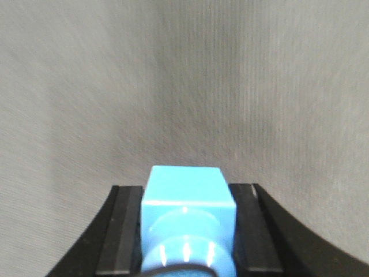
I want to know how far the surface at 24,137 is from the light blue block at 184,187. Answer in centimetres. About 12.1 centimetres, straight-line.
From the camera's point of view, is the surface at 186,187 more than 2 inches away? Yes.
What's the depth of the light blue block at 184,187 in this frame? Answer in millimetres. Roughly 100 millimetres from the viewpoint.
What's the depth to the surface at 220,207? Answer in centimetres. Somewhere near 8.9 centimetres.
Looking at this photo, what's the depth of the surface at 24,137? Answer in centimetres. 17.2 centimetres from the camera.
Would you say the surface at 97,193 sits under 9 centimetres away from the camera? No.
